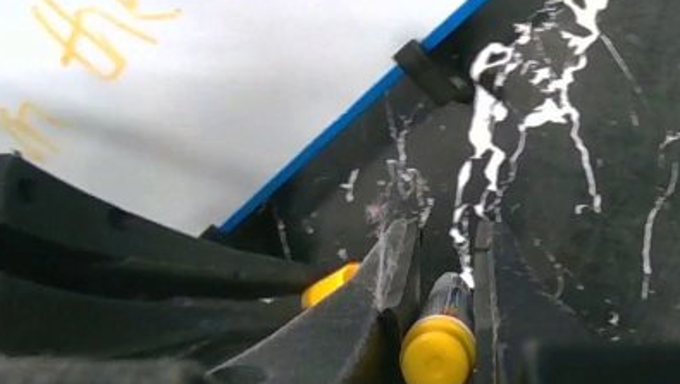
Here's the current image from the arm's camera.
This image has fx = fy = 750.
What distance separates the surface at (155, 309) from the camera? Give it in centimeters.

Estimated at 25 centimeters.

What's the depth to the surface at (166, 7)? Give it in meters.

Approximately 0.32 meters.

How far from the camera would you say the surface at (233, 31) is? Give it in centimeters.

33 centimeters or so.

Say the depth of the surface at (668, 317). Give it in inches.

That's 11 inches.

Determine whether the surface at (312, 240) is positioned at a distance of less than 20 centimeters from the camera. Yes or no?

no

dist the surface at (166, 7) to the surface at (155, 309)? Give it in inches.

About 5 inches, straight-line.

